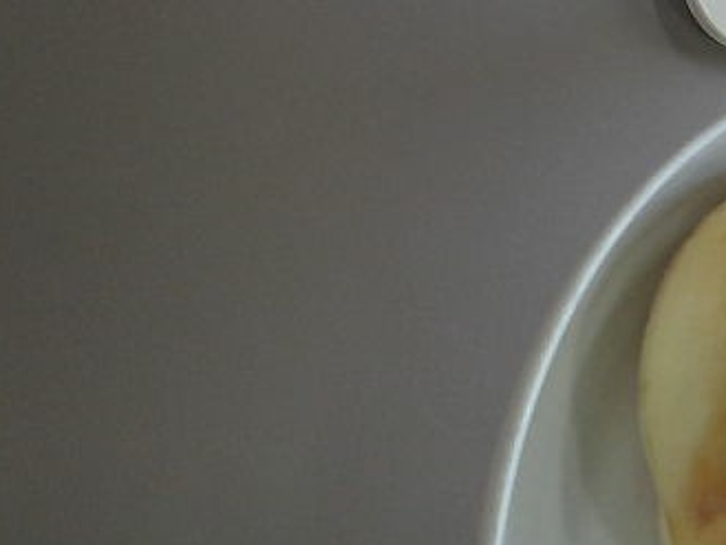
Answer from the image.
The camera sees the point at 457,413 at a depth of 38.9 centimeters.
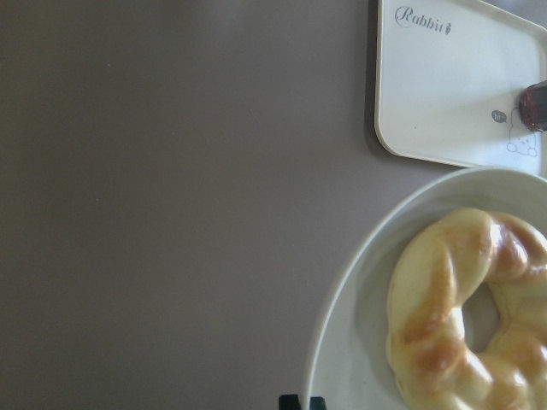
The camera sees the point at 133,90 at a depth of 34.5 centimeters.
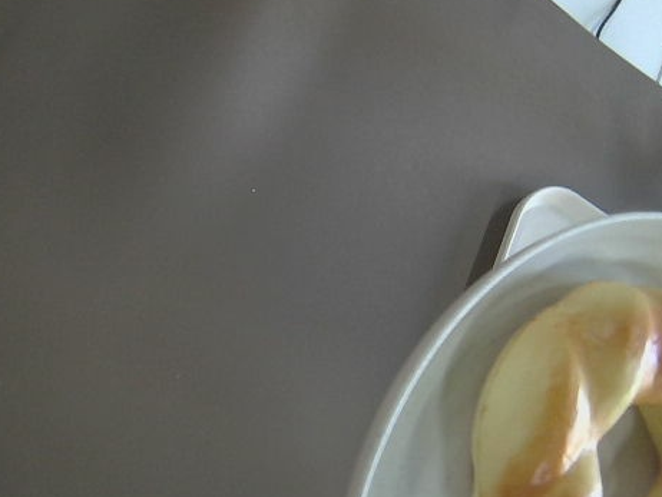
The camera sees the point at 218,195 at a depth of 33.5 centimeters.
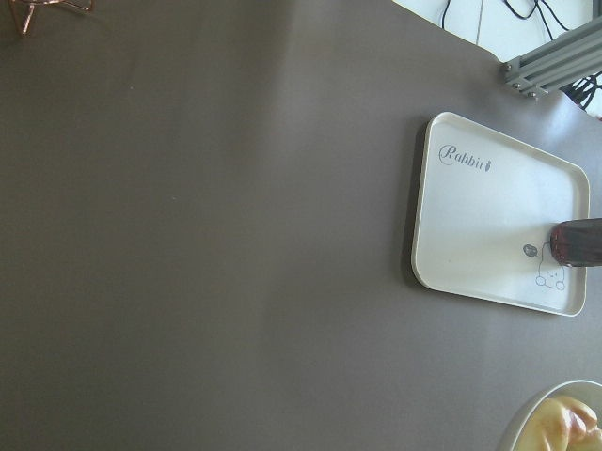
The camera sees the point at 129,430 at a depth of 37.7 centimeters.
